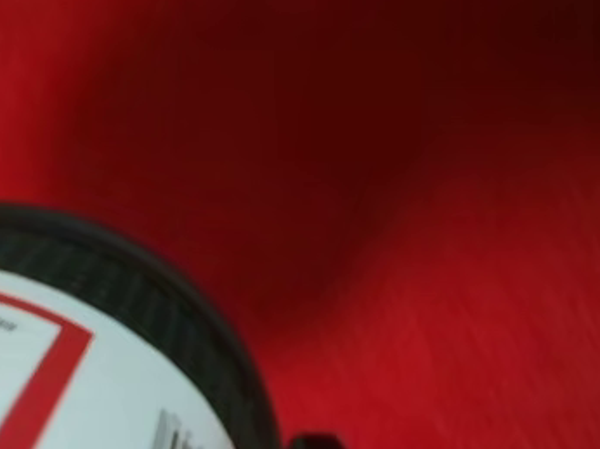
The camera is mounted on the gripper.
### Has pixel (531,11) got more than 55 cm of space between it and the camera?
no

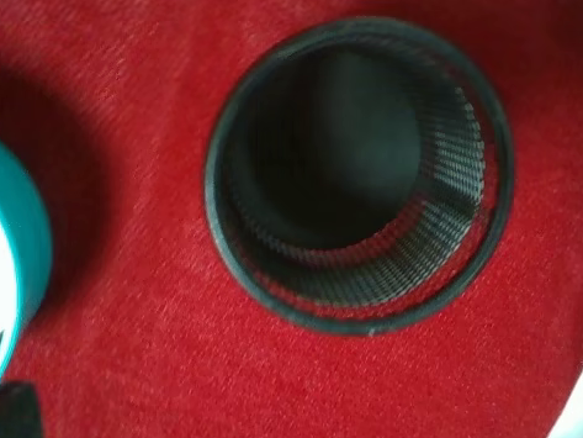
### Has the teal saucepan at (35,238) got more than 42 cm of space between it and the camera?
no

